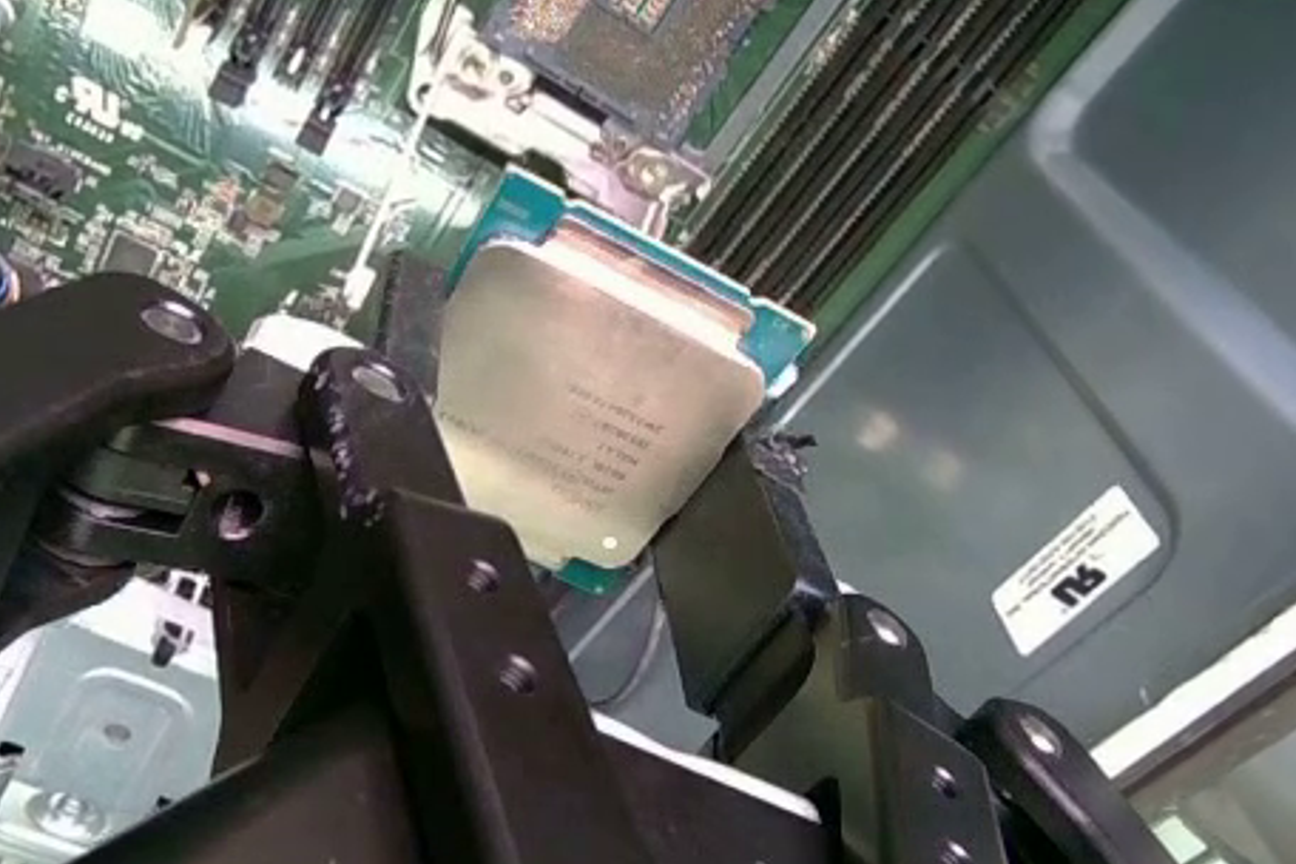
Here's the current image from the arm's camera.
the white label @ (1109, 538) tip-to-tip length (cm):
2.9
depth reading for the white label @ (1109, 538) (cm):
18.6
